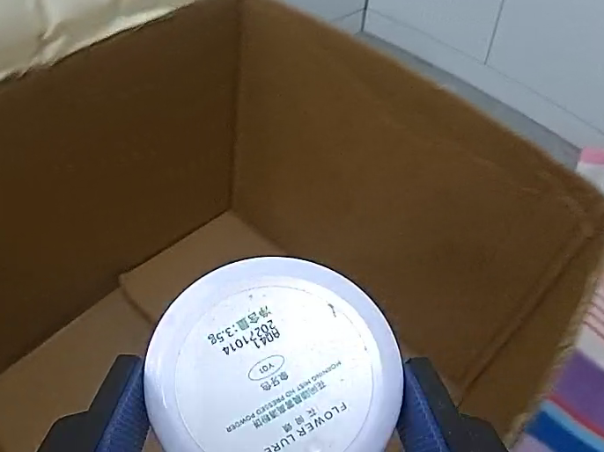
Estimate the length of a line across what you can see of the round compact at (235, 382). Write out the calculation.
Physical size ≈ 5.5 cm
Opposite edges: (144, 382), (402, 382)
Apparent size = 402 − 144 = 258 px
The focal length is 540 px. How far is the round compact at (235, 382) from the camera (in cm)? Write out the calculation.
Depth = focal length × physical size ÷ apparent size = 540 × 5.5 ÷ 258 = 11.5 cm
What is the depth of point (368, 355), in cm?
11.1
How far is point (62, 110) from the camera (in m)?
0.285
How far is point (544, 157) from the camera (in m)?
0.246
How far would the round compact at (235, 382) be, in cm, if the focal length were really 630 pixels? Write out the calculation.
Depth = focal length × physical size ÷ apparent size = 630 × 5.5 ÷ 258 = 13.4 cm
